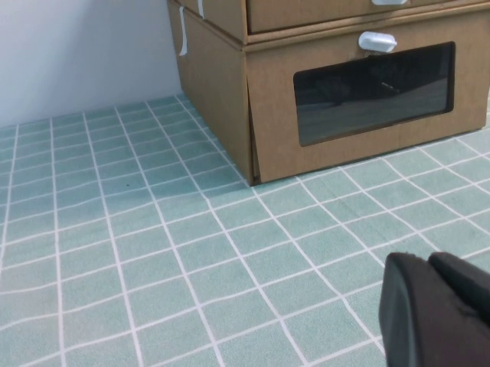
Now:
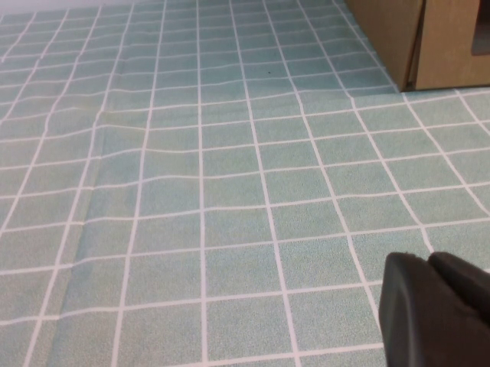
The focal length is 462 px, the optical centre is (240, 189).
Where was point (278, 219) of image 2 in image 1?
[144, 342]
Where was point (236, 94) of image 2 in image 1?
[95, 213]
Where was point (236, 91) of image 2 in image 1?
[94, 210]
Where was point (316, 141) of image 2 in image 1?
[178, 249]
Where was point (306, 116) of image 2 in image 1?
[167, 224]
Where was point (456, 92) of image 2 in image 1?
[297, 179]
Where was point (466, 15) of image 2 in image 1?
[287, 115]
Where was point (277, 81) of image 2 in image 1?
[136, 193]
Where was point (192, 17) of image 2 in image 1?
[46, 139]
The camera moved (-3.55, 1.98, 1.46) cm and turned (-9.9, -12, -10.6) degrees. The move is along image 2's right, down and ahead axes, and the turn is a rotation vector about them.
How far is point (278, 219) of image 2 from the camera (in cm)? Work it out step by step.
In image 1: (144, 342)
Lens distortion: small
Without the rotation = (144, 342) rotated by (9.9, 12, 10.6) degrees = (226, 245)
Shift in x = 226 - 278 = -52 px
Pixels from centre = 226 - 240 = -14 px
Depth = (focal length × move right - pixels from centre × move ahead) / shift = (462 × (-3.55) - (-14) × 1.46) / (-52) = (-1640.1 - (-20.44)) / (-52) = -1619.66 / (-52) = 31.1 cm
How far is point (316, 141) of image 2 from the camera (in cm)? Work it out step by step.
In image 1: (178, 249)
Lens distortion: small
Without the rotation = (178, 249) rotated by (9.9, 12, 10.6) degrees = (272, 166)
Shift in x = 272 - 316 = -44 px
Pixels from centre = 272 - 240 = 32 px
Depth = (focal length × move right - pixels from centre × move ahead) / shift = (462 × (-3.55) - 32 × 1.46) / (-44) = (-1640.1 - 46.72) / (-44) = -1686.82 / (-44) = 38.3 cm
